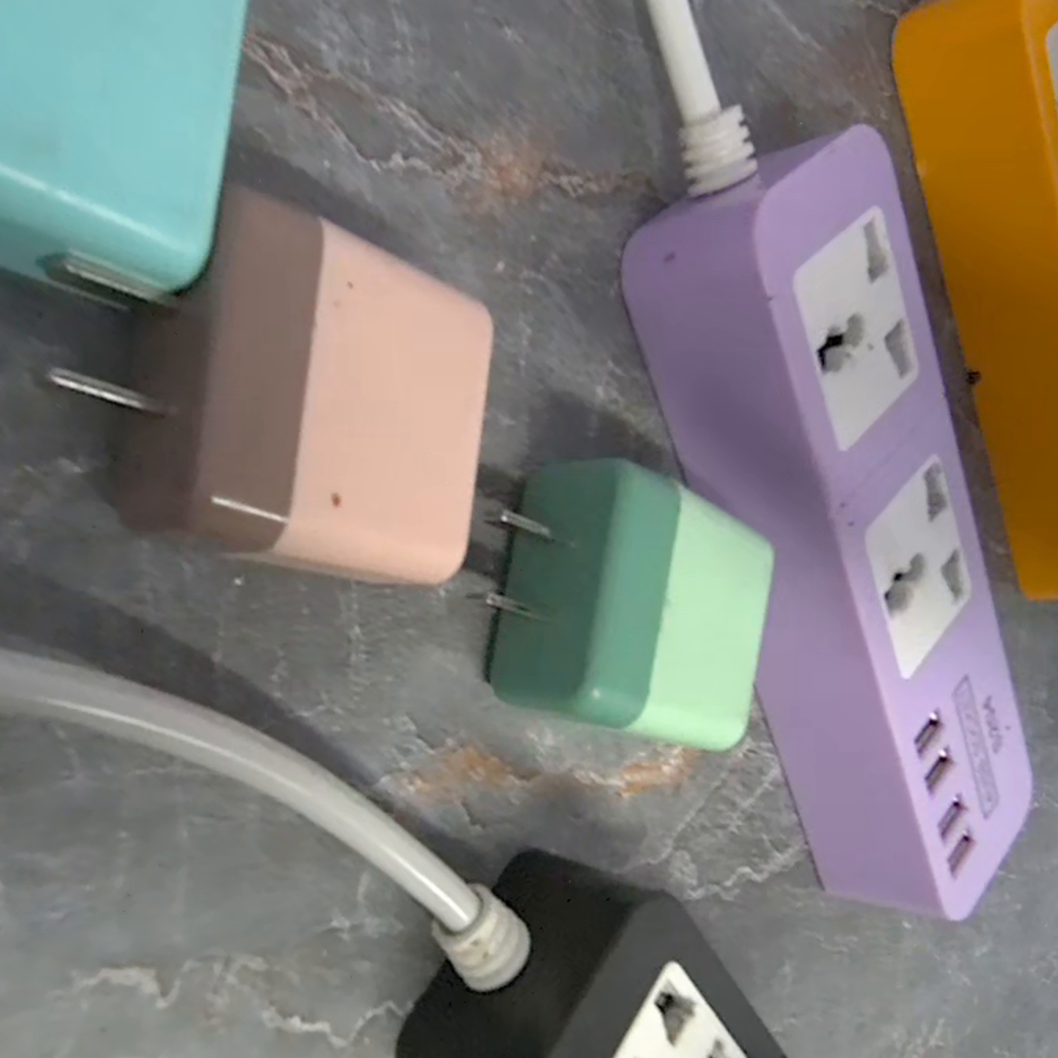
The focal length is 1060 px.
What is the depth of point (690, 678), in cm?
18.7
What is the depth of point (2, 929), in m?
0.144
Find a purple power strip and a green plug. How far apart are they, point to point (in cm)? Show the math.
Purple power strip: at (774, 293), depth ≈ 18.8 cm
Green plug: at (637, 576), depth ≈ 17.6 cm
Offset across the image ≈ 5.5 cm
Depth offset = 18.8 − 17.6 = 1.2 cm
Distance = √(offset across the image² + depth offset²) = √(5.5² + 1.2²) = 5.6 cm
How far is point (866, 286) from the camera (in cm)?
20.5
